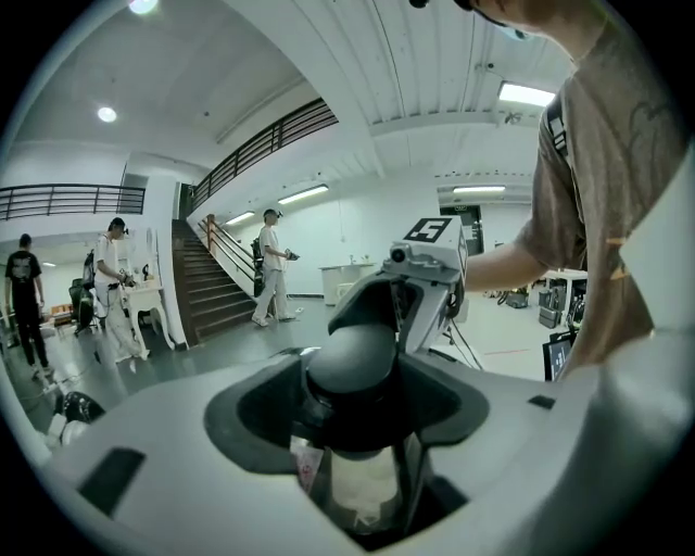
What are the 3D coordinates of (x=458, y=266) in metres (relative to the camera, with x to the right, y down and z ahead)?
(0.123, -0.011, 0.161)

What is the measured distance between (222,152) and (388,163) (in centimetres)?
579.1

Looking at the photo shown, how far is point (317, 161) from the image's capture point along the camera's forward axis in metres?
2.25

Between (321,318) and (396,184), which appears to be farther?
(396,184)

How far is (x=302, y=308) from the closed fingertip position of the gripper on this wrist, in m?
3.01

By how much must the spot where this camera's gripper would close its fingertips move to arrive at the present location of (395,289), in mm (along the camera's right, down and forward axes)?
(50, -38, 84)

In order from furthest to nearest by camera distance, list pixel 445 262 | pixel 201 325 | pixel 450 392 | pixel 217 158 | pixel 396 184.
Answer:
pixel 217 158, pixel 396 184, pixel 201 325, pixel 445 262, pixel 450 392

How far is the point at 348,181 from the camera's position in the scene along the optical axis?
3.19 meters

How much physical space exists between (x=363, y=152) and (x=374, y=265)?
193.4 centimetres

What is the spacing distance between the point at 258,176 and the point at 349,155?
1710 mm

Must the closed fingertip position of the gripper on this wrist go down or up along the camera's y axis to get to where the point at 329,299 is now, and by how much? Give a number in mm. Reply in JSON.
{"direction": "down", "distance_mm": 393}

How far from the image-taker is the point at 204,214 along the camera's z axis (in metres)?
3.36

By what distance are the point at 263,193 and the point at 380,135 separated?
2.80 metres

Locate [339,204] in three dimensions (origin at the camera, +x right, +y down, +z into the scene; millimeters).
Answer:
(-183, -1541, 3325)

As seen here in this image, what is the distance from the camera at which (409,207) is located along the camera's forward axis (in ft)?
9.39

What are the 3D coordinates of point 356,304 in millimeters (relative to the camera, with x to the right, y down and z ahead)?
(10, 32, 182)

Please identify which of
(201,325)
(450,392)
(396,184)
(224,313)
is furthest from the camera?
(396,184)

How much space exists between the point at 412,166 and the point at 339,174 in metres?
1.45

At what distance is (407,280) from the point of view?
18.0cm

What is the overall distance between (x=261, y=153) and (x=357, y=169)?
195.6 cm

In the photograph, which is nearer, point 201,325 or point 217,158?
point 201,325

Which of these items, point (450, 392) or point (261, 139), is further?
point (261, 139)

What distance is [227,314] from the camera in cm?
221.9

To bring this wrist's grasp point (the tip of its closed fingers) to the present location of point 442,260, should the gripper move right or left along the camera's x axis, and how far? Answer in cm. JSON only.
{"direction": "right", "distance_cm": 9.9}

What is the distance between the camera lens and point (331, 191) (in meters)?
3.34

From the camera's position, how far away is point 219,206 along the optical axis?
313.7 centimetres

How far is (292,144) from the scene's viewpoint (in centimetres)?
210.5
